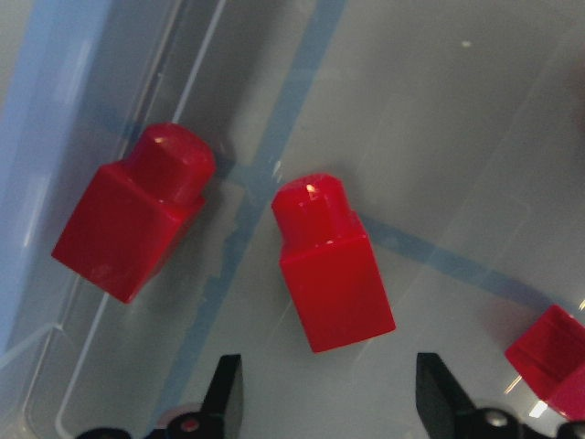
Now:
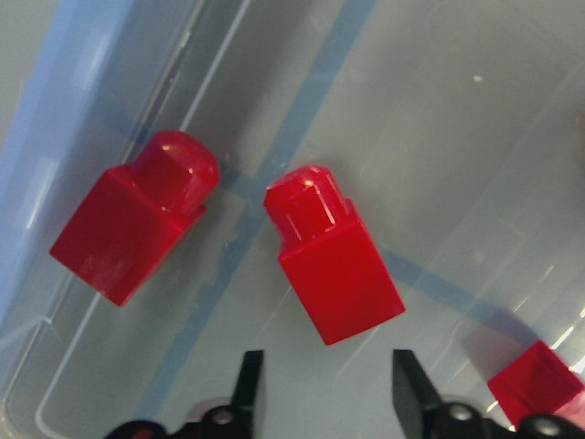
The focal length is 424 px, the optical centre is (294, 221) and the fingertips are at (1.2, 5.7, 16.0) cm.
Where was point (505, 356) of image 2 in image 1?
[520, 324]
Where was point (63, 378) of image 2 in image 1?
[79, 382]
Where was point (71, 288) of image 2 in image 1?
[79, 291]
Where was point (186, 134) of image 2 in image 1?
[178, 126]
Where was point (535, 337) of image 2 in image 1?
[550, 302]
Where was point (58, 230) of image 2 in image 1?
[59, 232]
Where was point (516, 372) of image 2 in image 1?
[534, 339]
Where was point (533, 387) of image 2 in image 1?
[551, 352]
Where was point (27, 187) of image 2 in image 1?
[24, 194]
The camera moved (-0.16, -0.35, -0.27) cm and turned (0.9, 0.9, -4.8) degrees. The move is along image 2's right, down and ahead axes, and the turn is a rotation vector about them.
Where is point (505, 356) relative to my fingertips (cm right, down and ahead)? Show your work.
Match in image 1: (520, 324)
Lens distortion: small
Without the rotation = (520, 324) rotated by (-0.9, -0.9, 4.8) degrees = (503, 348)
Disparity in y = 348 − 356 = -8 px, too small to triangulate
Depth ≈ 19.0 cm
Right of the camera = (x − centre x) × depth / focal length = (505 − 294) × 19.0 / 424 = 9.5 cm
Down from the camera = (y − centre y) × depth / focal length = (356 − 221) × 19.0 / 424 = 6.0 cm
Offset = (right, down, depth) − fingertips = (9.5, 6.0, 19.0) − (1.2, 5.7, 16.0) = (8.3, 0.3, 3.0) cm
Between the fingers? no
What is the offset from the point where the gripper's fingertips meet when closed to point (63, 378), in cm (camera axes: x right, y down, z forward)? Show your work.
Match in image 1: (79, 382)
Lens distortion: small
Without the rotation = (79, 382) rotated by (-0.9, -0.9, 4.8) degrees = (56, 372)
Disparity in x = 56 − 63 = -7 px, too small to triangulate
Depth ≈ 19.5 cm
Right of the camera = (x − centre x) × depth / focal length = (63 − 294) × 19.5 / 424 = -10.6 cm
Down from the camera = (y − centre y) × depth / focal length = (378 − 221) × 19.5 / 424 = 7.2 cm
Offset = (right, down, depth) − fingertips = (-10.6, 7.2, 19.5) − (1.2, 5.7, 16.0) = (-11.8, 1.5, 3.5) cm
Between the fingers? no
